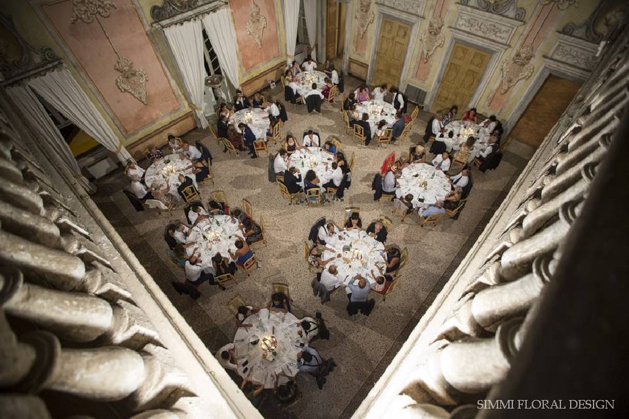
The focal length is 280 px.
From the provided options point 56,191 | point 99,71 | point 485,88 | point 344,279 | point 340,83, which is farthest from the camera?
point 340,83

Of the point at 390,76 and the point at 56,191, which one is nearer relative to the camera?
the point at 56,191

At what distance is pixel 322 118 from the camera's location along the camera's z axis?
8344 mm

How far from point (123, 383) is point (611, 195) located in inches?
65.7

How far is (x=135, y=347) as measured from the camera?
5.28ft

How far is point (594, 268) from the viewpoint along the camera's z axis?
20.6 inches

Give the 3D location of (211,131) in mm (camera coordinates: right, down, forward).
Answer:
(-2745, -2083, 7578)

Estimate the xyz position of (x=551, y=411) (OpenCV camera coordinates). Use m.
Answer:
(0.36, 0.31, 0.44)

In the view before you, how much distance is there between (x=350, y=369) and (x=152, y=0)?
26.3ft

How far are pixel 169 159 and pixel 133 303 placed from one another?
482 cm

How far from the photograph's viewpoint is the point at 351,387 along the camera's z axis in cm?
431

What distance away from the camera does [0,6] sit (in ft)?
14.8

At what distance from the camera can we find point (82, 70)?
222 inches

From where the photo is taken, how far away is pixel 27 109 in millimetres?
5363

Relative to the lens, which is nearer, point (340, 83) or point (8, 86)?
point (8, 86)

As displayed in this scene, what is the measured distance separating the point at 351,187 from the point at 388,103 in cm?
274

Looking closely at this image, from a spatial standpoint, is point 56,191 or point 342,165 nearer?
point 56,191

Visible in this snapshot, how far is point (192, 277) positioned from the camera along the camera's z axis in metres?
4.79

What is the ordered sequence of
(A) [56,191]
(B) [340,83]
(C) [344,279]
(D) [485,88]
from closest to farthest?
(A) [56,191]
(C) [344,279]
(D) [485,88]
(B) [340,83]

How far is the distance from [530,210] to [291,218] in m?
4.54

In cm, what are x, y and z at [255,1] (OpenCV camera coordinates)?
(-155, -550, 753)

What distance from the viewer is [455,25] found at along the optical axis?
6.68m

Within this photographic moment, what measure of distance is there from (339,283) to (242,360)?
1.79 meters
